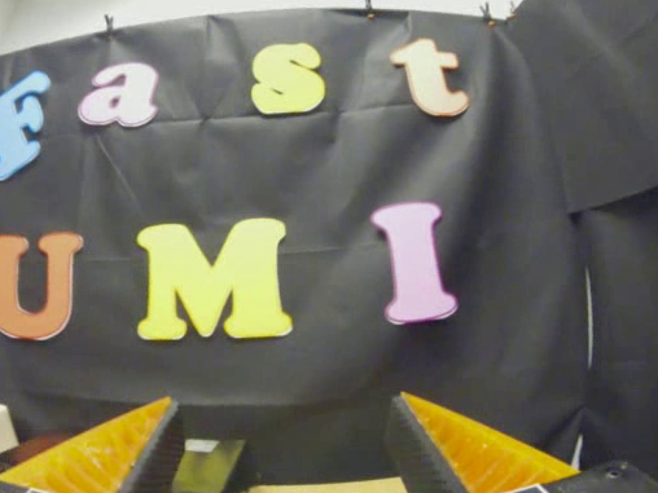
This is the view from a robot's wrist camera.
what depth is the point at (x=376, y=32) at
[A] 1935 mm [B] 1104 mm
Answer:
[B]
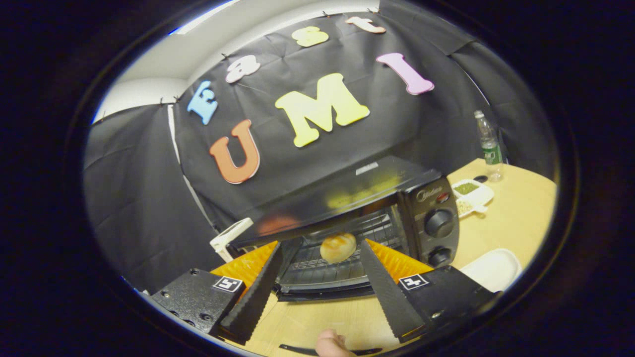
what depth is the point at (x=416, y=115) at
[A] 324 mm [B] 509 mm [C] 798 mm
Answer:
[B]
